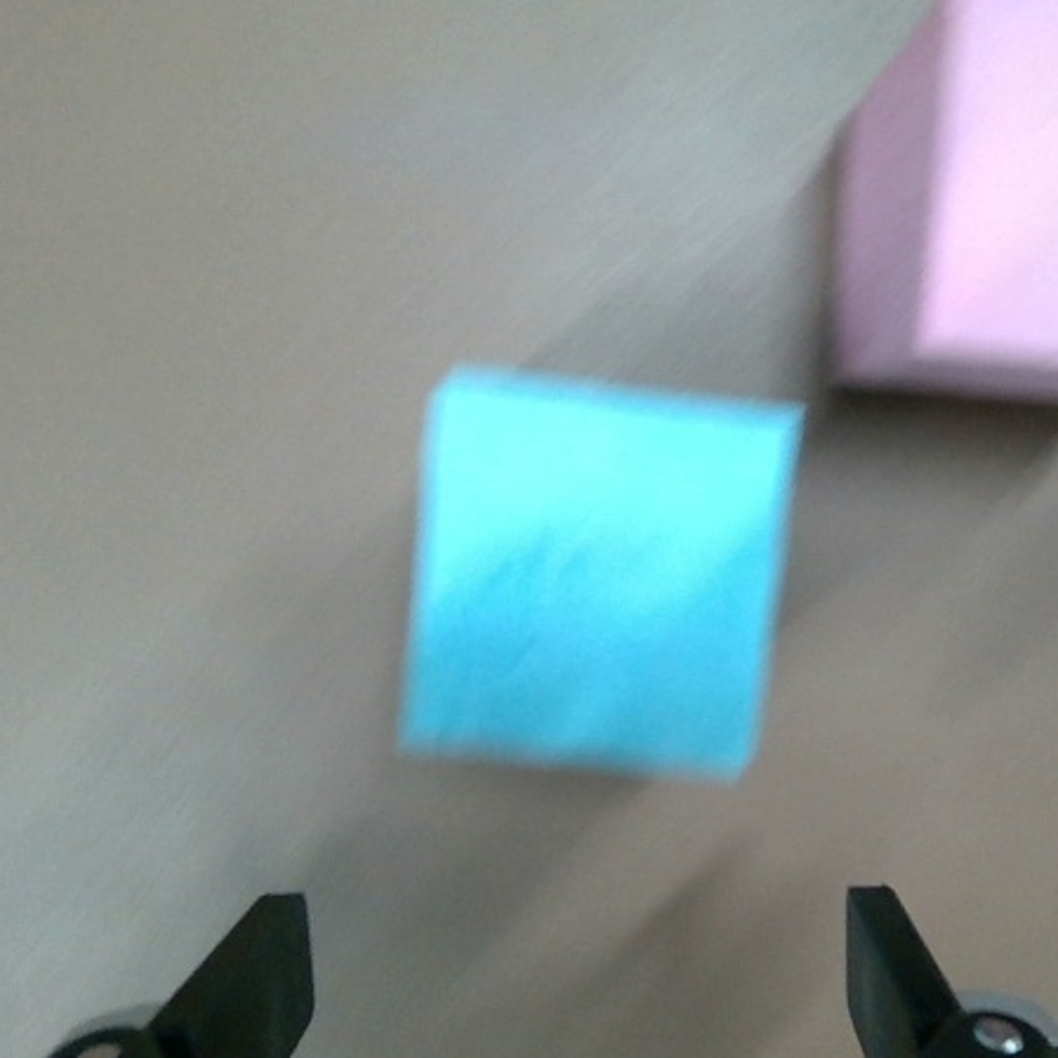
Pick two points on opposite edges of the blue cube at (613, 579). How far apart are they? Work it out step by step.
Real span ≈ 5.9 cm
Edges: (415, 557), (778, 599)
Span in the image = sqrt((778 - 415)^2 + (599 - 557)^2) = 365 px
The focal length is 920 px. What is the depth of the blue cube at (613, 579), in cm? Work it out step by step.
Distance from the camera = focal length * real span / span in the image = 920 * 5.9 / 365 = 14.9 cm
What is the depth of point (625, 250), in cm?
20.0
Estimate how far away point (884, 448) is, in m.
0.21
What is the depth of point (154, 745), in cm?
20.8
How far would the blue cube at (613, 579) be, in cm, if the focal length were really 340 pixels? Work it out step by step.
Distance from the camera = focal length * real span / span in the image = 340 * 5.9 / 365 = 5.5 cm
